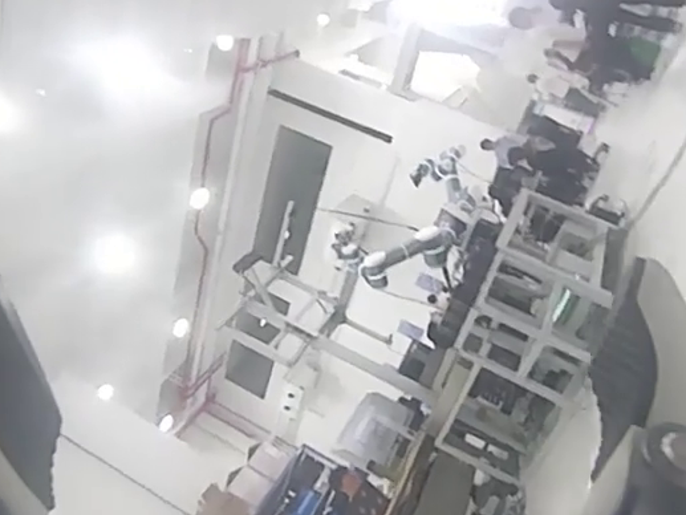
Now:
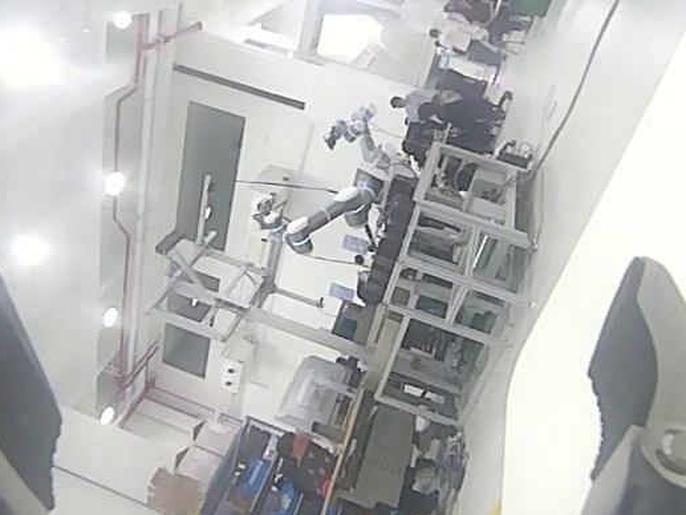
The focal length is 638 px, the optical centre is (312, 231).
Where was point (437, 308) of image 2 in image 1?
[509, 360]
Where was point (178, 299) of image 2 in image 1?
[248, 318]
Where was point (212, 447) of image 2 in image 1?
[265, 471]
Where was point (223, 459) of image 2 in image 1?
[274, 484]
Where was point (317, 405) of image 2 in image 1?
[375, 443]
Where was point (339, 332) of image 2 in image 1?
[405, 371]
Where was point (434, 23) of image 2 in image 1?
[533, 68]
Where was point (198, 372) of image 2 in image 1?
[258, 392]
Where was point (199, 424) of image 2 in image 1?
[255, 445]
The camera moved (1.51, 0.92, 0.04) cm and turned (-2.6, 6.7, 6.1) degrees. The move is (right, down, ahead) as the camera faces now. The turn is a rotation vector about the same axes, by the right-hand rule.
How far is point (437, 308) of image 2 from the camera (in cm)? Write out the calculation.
In image 1: (509, 360)
Lens distortion: small
With the camera's turn undone = (509, 360) rotated by (2.6, -6.7, -6.1) degrees = (439, 310)
Disparity in x = 439 - 437 = 2 px, too small to triangulate
Estimated depth ≈ 420.1 cm
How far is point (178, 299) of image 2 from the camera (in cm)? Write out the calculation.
In image 1: (248, 318)
Lens distortion: small
With the camera's turn undone = (248, 318) rotated by (2.6, -6.7, -6.1) degrees = (180, 300)
Disparity in x = 180 - 178 = 2 px, too small to triangulate
Estimated depth ≈ 627.0 cm
